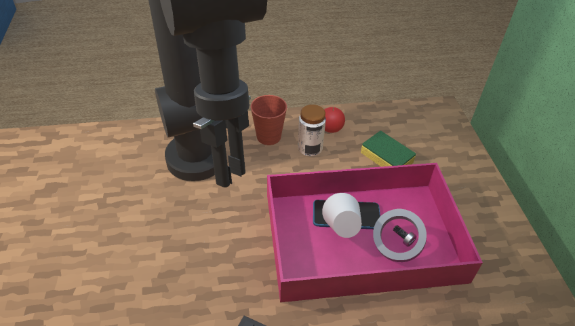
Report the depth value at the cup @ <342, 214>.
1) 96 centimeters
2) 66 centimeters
1)
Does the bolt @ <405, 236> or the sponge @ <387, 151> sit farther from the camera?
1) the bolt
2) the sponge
2)
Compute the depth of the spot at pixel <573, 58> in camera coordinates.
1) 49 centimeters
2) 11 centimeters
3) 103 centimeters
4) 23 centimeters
3)
